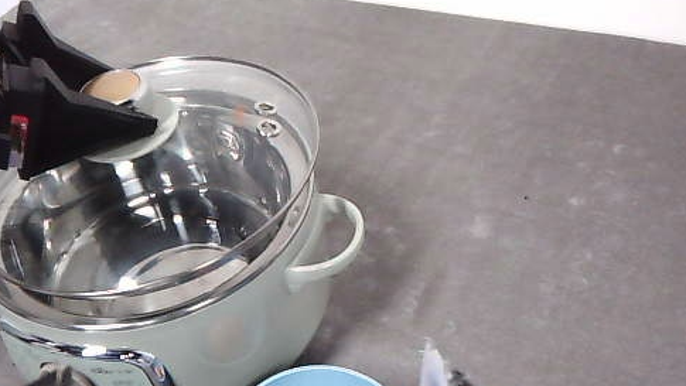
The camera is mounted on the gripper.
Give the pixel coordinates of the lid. (152, 177)
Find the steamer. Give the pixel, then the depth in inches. (217, 332), 15 inches
